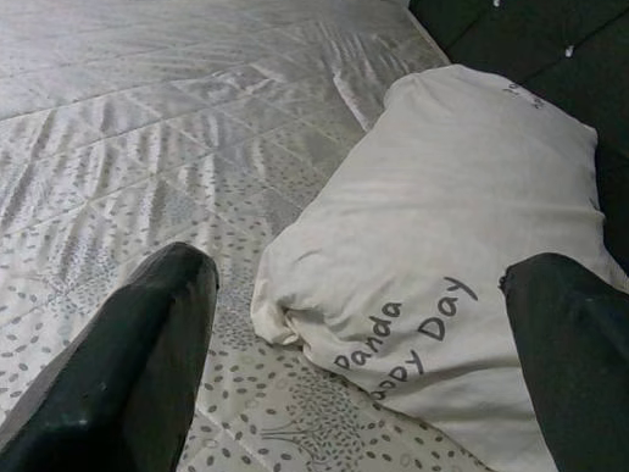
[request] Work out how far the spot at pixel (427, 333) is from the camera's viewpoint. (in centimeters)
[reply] Depth: 42.8 centimeters.
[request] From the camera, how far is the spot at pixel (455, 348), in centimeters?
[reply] The depth is 42.2 centimeters.
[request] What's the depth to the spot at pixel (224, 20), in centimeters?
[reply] 108.5 centimeters or so.
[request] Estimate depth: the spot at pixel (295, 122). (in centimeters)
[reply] Approximately 83.5 centimeters.
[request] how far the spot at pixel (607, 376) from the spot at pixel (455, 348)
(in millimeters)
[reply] It's about 371 millimeters.
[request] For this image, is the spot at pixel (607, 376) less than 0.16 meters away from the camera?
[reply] yes
